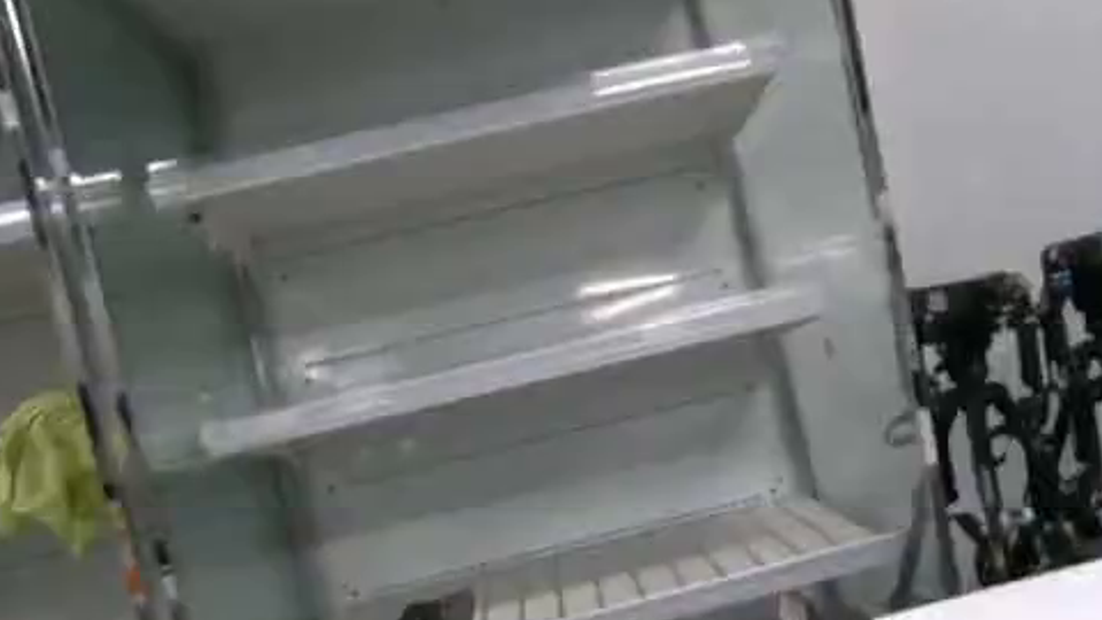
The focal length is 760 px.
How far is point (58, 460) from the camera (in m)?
0.950
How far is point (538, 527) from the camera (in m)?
1.411
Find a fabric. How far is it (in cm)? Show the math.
Pixel: (37, 465)
Endpoints: (21, 407), (56, 533)
Span in pixels = sqrt((56 - 21)**2 + (533 - 407)**2) = 131 px
True span ~ 17.3 cm
Depth = focal length * true span / span in pixels = 760 * 17.3 / 131 = 100.4 cm
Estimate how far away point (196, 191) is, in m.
1.016
